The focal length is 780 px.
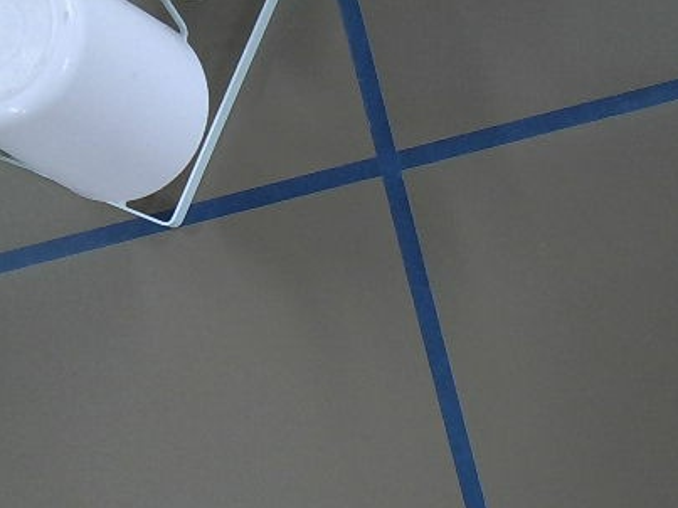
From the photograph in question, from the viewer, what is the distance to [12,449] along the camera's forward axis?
398mm

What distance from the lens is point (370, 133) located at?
1.293 ft

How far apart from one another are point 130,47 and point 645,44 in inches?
10.00

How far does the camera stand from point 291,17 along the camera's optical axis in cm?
40.0

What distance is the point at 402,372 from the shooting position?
386 mm

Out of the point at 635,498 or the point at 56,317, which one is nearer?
the point at 635,498

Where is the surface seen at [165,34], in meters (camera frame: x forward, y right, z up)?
(0.296, -0.063, 0.080)

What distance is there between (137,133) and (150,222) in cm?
12.6

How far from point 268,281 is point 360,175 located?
7.0 cm

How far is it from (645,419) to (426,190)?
0.157 m

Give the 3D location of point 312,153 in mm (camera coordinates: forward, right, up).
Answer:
(396, -13, 50)

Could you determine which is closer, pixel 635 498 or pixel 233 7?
pixel 635 498

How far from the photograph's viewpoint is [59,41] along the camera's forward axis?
23.9 centimetres

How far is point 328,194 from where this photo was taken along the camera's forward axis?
1.293 ft

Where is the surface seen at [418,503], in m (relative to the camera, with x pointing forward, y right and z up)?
(0.382, 0.039, -0.124)

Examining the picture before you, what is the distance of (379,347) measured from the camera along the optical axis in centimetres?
38.8

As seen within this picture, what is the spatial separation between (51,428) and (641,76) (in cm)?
34.3

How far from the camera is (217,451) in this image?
39.0cm

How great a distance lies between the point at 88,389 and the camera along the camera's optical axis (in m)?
0.397

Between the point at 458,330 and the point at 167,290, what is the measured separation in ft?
0.482
